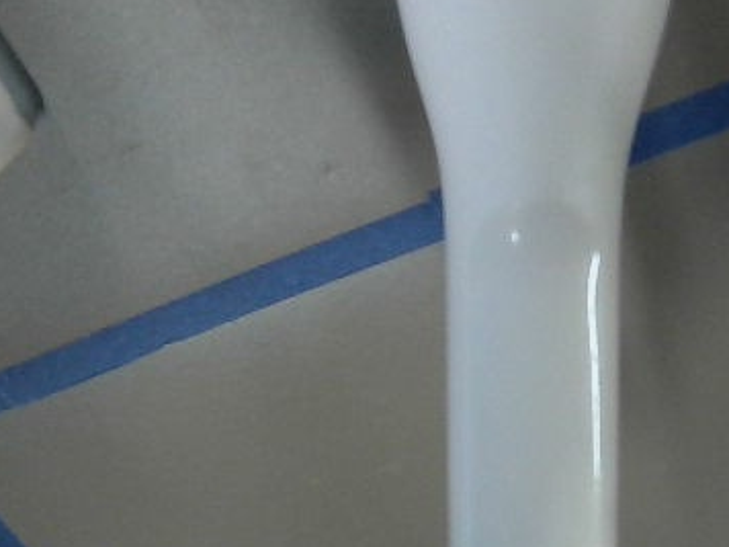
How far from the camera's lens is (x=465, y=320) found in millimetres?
126

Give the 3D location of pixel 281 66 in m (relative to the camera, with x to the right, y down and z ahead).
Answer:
(-0.016, -0.041, 0.194)

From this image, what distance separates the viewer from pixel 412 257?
0.703 ft

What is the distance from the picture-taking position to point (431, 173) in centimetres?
20.4

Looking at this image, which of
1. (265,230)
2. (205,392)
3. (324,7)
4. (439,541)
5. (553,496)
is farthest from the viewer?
(439,541)

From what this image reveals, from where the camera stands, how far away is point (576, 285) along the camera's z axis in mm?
122

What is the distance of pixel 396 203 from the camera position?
8.19 inches

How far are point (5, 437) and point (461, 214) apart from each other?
0.16 m

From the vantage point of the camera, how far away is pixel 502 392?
123mm

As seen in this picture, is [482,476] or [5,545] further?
[5,545]

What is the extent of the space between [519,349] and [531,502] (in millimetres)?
21

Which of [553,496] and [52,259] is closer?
[553,496]

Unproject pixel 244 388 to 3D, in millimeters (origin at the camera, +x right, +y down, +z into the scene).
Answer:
(-29, 28, 232)

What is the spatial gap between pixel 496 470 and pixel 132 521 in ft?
0.51

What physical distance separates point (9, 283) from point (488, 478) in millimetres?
137

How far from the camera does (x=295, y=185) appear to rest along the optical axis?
0.679ft

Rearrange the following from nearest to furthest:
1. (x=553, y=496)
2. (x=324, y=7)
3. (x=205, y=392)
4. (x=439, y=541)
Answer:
(x=553, y=496) → (x=324, y=7) → (x=205, y=392) → (x=439, y=541)

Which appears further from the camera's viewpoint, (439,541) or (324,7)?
(439,541)

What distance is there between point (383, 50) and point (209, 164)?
0.04m

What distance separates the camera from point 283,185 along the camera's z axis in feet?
0.68

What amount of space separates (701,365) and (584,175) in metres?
0.12

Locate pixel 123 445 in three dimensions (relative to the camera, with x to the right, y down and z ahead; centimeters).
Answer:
(-6.0, 4.3, 24.0)

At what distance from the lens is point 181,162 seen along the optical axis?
0.673 ft
